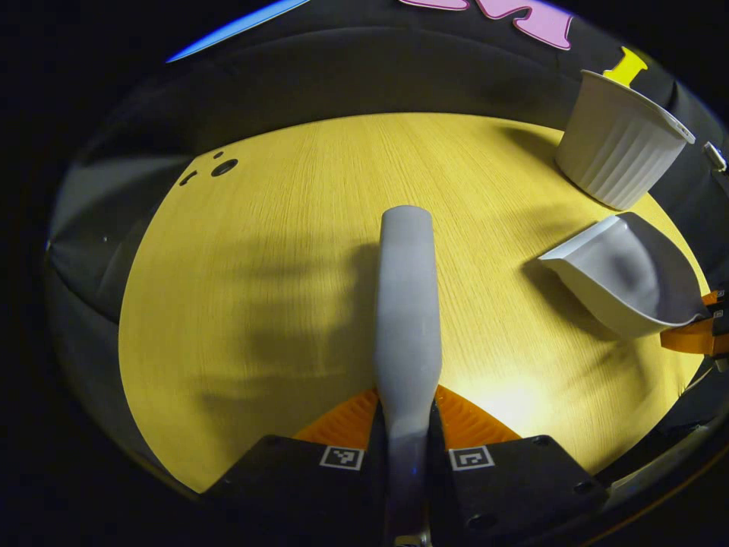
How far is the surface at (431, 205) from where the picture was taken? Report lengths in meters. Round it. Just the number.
0.23
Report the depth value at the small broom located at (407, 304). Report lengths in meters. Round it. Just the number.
0.12
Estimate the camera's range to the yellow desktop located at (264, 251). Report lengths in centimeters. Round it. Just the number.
23
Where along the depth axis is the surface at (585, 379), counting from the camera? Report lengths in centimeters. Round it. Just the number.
12
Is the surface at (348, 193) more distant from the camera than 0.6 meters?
no
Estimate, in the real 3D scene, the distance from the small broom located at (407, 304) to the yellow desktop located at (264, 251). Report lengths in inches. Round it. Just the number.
7
